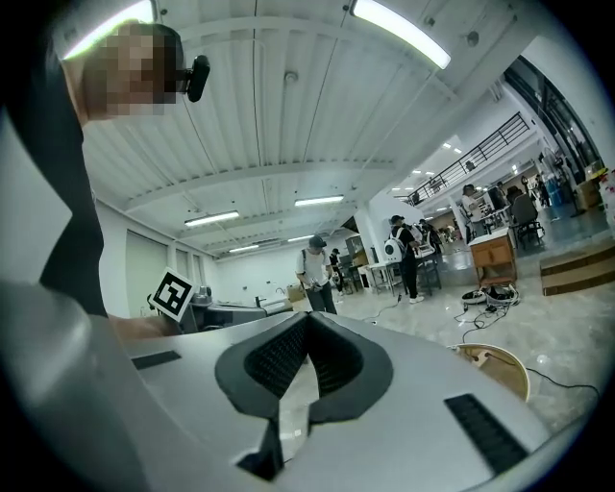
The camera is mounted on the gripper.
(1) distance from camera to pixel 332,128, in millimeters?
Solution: Somewhere near 1806 millimeters.
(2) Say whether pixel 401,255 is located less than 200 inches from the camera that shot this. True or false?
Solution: True
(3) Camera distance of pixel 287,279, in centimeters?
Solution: 504.2 centimeters or so.
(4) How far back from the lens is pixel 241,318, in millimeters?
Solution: Looks like 198 millimeters.
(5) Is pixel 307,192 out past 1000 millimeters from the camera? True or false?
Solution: True
